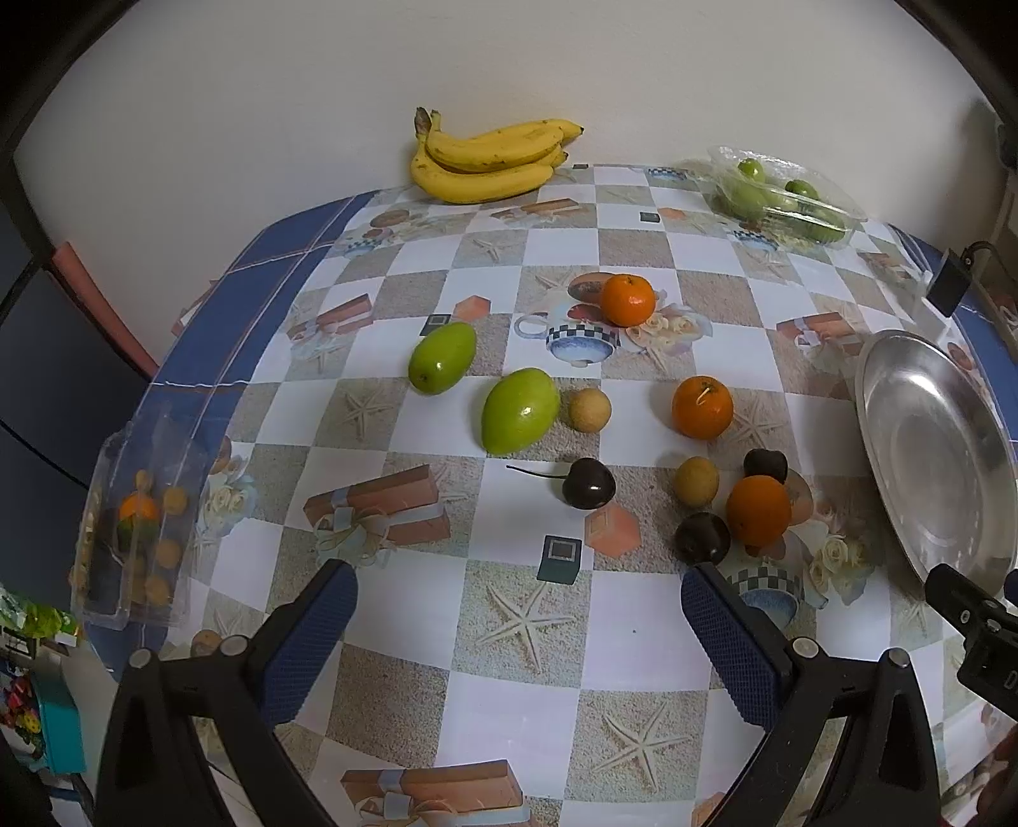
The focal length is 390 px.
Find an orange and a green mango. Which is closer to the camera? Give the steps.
Orange: at (701, 403), depth ≈ 19.2 cm
Green mango: at (439, 360), depth ≈ 23.4 cm
Depths: 19.2 < 23.4
Answer: orange
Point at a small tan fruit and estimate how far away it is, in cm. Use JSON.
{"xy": [694, 481], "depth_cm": 18.5}
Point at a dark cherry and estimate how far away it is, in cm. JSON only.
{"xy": [588, 486], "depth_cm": 19.5}
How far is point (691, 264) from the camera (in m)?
0.287
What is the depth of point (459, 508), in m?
0.216
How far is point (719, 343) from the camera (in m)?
0.245
